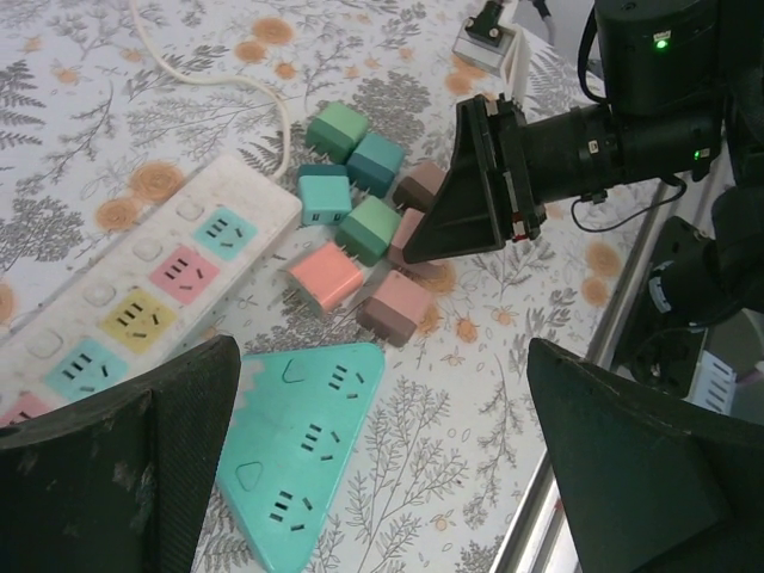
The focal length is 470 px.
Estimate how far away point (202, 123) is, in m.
0.408
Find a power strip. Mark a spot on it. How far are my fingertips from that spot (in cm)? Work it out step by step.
Where the fingertips would meet: at (381, 346), depth ≈ 14.9 cm
Power strip: at (303, 402), depth ≈ 29.4 cm
Forward = object depth - fingertip depth = 29.4 - 14.9 = 14.5 cm
Right of the fingertips ≈ -4.8 cm
Down from the fingertips ≈ 5.4 cm
Distance = √(forward² + right² + down²) = √(14.5² + (-4.8)² + 5.4²) = 16.2 cm
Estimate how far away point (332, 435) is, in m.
0.295
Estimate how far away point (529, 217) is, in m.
0.302
